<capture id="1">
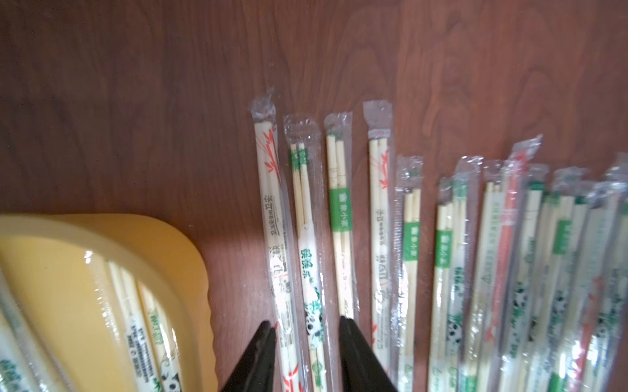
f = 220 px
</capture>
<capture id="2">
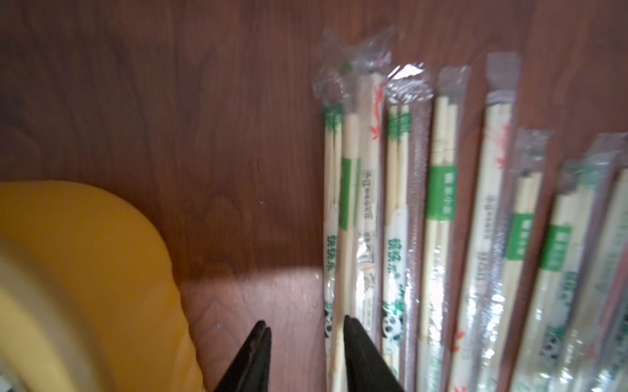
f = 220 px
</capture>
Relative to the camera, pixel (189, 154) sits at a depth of 0.104 meters.
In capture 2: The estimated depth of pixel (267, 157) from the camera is 0.107 meters.
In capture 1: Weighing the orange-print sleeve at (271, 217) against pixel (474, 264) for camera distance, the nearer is the orange-print sleeve at (271, 217).
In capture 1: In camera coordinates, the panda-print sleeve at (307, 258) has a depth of 0.151 meters.
